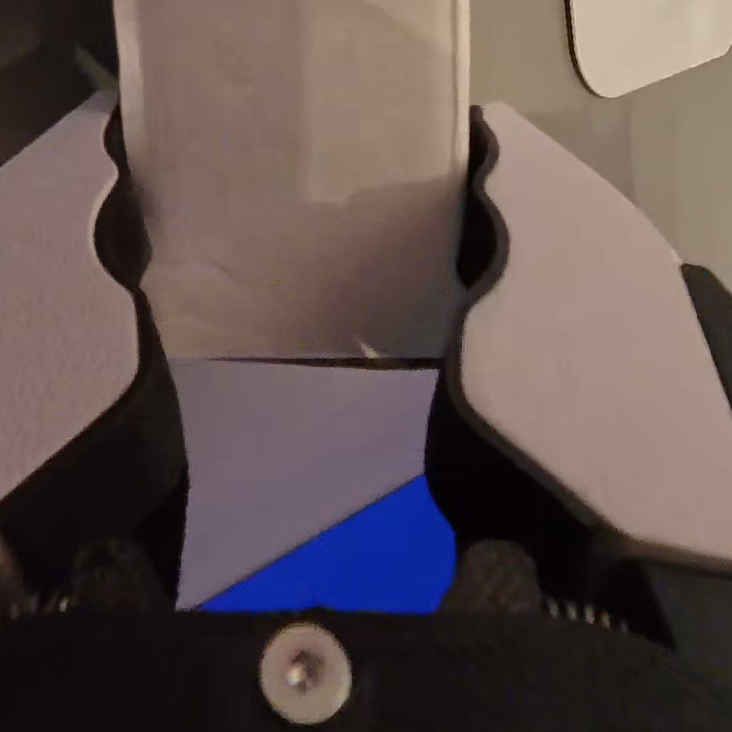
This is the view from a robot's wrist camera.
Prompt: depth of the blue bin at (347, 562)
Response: 27.2 cm.

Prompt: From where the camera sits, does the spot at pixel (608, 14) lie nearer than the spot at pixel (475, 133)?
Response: No.

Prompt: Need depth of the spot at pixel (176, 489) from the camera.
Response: 22.0 cm.

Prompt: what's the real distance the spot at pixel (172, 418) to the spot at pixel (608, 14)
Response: 31.1 cm.

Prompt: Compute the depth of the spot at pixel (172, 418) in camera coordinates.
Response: 8.1 cm.

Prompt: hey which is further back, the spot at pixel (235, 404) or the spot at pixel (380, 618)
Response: The spot at pixel (235, 404).

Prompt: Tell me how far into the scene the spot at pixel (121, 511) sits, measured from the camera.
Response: 7.6 cm.

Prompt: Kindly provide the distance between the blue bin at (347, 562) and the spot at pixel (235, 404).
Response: 7.3 cm.

